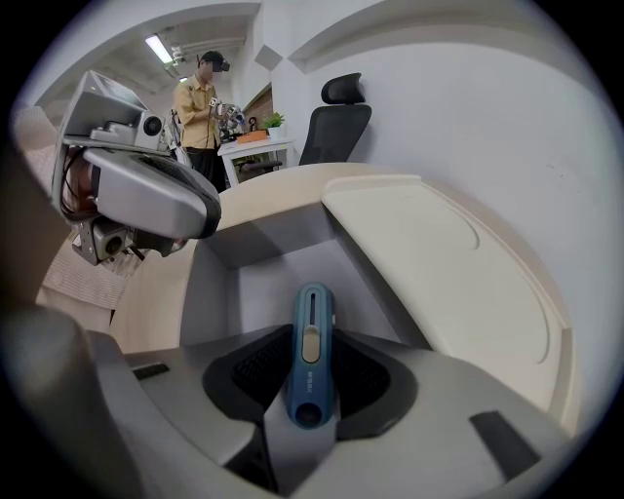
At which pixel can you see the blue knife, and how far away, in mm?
(312, 331), 101 mm
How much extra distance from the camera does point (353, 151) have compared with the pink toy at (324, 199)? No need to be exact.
can't see any pink toy
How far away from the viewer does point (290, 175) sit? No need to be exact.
about 397 mm
